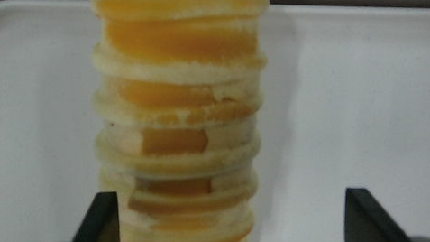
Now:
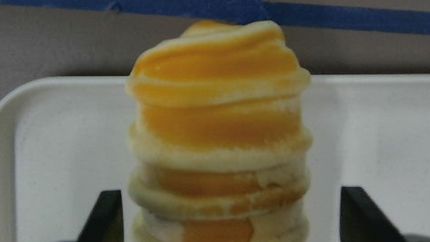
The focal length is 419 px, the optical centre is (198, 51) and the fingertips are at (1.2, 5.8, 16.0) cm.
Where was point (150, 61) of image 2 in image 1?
out of view
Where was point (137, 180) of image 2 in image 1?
[100, 94]
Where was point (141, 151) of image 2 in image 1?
[105, 65]
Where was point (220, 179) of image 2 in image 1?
[177, 91]
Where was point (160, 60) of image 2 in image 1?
out of view
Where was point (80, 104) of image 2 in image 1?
[47, 27]
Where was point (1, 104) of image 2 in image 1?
out of view
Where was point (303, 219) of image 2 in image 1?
[255, 135]
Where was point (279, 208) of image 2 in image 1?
[232, 120]
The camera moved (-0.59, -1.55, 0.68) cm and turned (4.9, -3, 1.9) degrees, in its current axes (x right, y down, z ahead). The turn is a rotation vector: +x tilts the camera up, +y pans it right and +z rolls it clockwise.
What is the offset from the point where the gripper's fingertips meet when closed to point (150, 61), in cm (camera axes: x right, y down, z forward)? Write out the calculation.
Match in image 1: out of view, so can't triangulate
Depth by eye ≈ 14.3 cm
Right of the camera = (x - centre x) * depth / focal length = (150 - 198) * 14.3 / 419 = -1.6 cm
Down from the camera = (y - centre y) * depth / focal length = (61 - 51) * 14.3 / 419 = 0.3 cm
From the fingertips = (right, down, depth) - fingertips = (-1.6, 0.3, 14.3) - (1.2, 5.8, 16.0) = (-2.8, -5.5, -1.7) cm
Would the fingertips close on that exact spot? no
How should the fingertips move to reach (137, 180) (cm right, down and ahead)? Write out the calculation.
Match in image 1: (100, 94)
Lens distortion: small
Corrected for the turn = (100, 94) rotated by (-4.9, 3, -1.9) degrees = (124, 133)
Disparity in y = 133 - 180 = -47 px
Pixels from centre = 133 - 51 = 82 px
Depth = (focal length * move down - pixels from centre * move ahead) / disparity = (419 * (-1.55) - 82 * 0.68) / (-47) = (-649.45 - 55.76) / (-47) = -705.21 / (-47) = 15.0 cm
Right of the camera = (x - centre x) * depth / focal length = (137 - 198) * 15.0 / 419 = -2.2 cm
Down from the camera = (y - centre y) * depth / focal length = (180 - 51) * 15.0 / 419 = 4.6 cm
From the fingertips = (right, down, depth) - fingertips = (-2.2, 4.6, 15.0) - (1.2, 5.8, 16.0) = (-3.4, -1.2, -1.0) cm
Would the fingertips close on that exact spot? maybe
